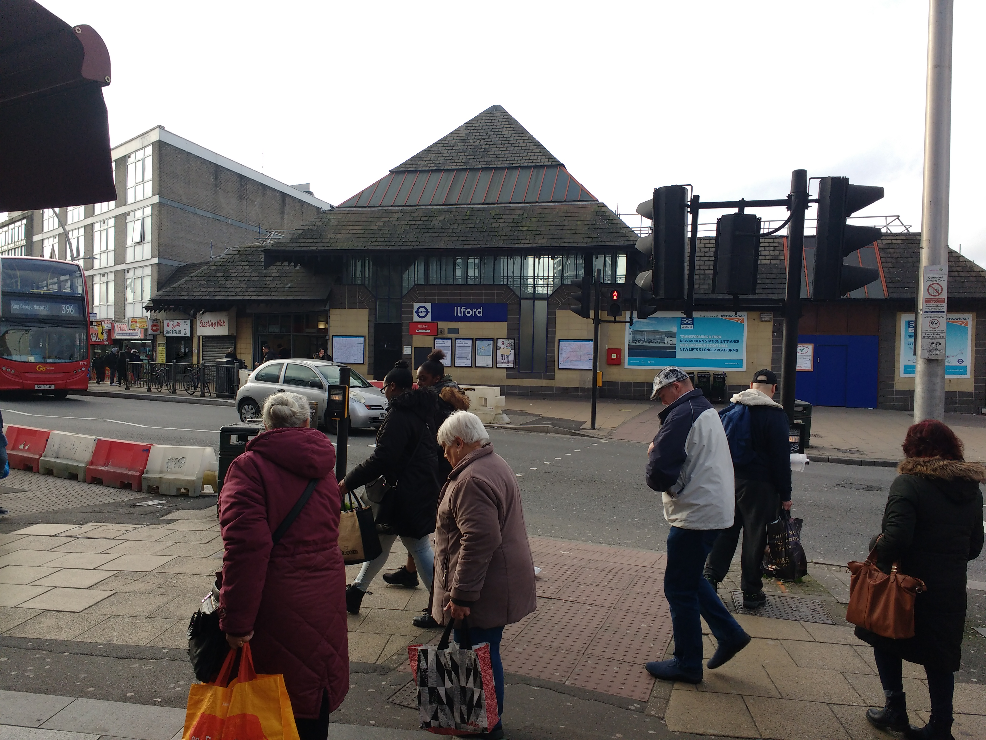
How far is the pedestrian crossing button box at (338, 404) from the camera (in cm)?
578.5
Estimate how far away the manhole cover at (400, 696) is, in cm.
356.1
